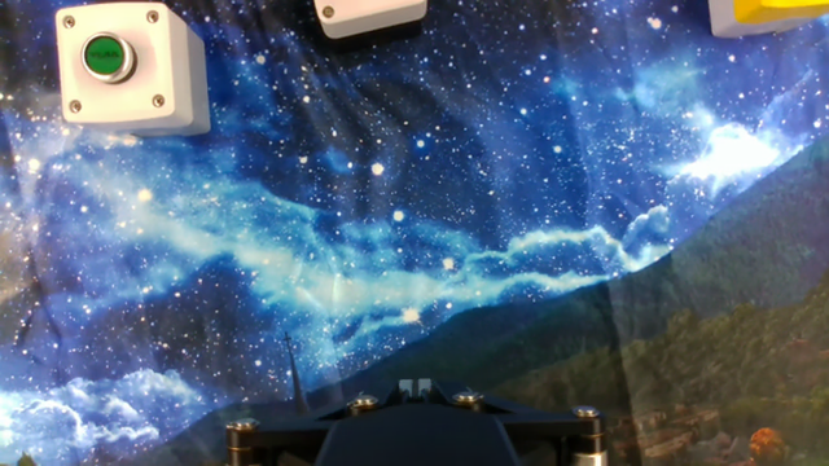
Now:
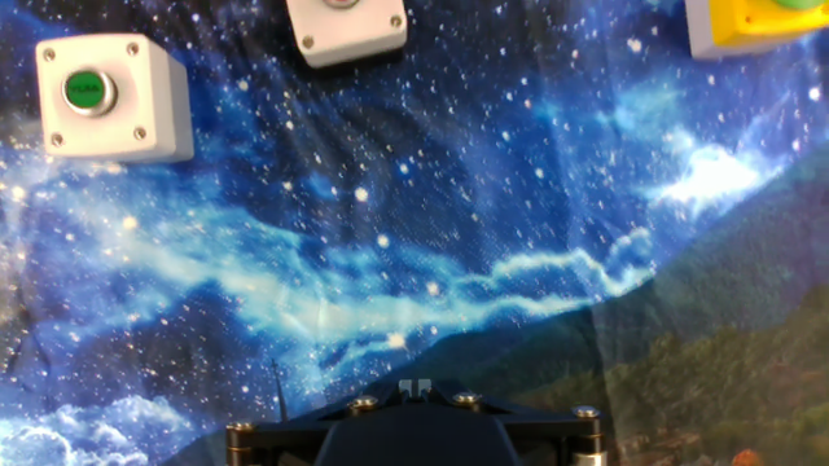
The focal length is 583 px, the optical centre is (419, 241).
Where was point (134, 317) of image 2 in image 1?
[147, 290]
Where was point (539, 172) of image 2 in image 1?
[557, 149]
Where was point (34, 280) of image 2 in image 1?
[48, 252]
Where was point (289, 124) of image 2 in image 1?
[306, 99]
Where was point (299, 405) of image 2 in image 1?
[312, 379]
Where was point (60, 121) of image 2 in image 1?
[79, 87]
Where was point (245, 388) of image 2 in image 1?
[258, 362]
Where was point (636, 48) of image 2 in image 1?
[656, 26]
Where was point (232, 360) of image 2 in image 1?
[245, 333]
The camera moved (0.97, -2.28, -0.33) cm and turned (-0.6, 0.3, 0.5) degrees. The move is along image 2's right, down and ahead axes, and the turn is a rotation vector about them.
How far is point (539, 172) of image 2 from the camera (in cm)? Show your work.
Match in image 1: (557, 149)
Lens distortion: small
Corrected for the turn = (557, 149) rotated by (0.6, -0.3, -0.5) degrees = (553, 142)
Parallax in y = 142 - 172 = -30 px
Pixels from centre = 142 - 241 = -99 px
Depth = (focal length · move down - pixels from centre · move ahead) / parallax = (583 · (-2.28) - (-99) · (-0.33)) / (-30) = (-1329.24 - 32.67) / (-30) = -1361.91 / (-30) = 45.4 cm
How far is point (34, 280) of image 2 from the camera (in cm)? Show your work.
Match in image 1: (48, 252)
Lens distortion: small
Corrected for the turn = (48, 252) rotated by (0.6, -0.3, -0.5) degrees = (44, 249)
Parallax in y = 249 - 280 = -31 px
Pixels from centre = 249 - 241 = 8 px
Depth = (focal length · move down - pixels from centre · move ahead) / parallax = (583 · (-2.28) - 8 · (-0.33)) / (-31) = (-1329.24 - (-2.64)) / (-31) = -1326.6 / (-31) = 42.8 cm
